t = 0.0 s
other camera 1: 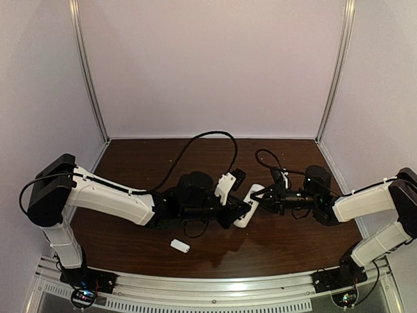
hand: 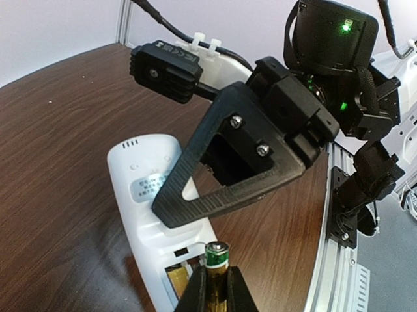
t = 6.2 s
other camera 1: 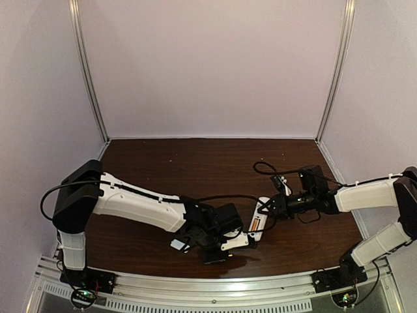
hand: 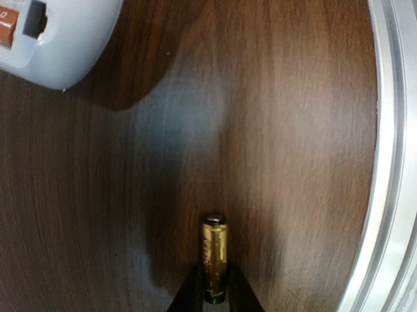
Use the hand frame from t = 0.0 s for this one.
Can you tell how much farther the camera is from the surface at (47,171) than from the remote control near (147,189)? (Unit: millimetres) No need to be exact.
142

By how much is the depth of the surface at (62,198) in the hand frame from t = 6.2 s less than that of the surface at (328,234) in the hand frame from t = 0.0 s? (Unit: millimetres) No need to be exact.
226

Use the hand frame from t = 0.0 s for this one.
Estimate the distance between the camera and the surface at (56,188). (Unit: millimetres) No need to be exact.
236

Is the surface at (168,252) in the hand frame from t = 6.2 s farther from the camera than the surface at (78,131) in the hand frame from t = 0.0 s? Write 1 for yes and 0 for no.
0

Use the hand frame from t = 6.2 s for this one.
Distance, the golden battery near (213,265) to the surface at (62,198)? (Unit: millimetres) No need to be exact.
82

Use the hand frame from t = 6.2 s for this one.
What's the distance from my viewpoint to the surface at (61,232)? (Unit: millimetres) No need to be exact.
96

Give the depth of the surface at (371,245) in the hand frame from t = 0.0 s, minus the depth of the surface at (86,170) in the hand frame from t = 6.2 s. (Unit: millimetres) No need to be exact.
239

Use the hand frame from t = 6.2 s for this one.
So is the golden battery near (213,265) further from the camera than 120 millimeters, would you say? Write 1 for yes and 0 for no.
0

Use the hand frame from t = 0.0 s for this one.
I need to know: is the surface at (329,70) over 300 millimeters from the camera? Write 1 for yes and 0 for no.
0

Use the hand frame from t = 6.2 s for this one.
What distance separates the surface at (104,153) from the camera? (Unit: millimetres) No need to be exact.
90

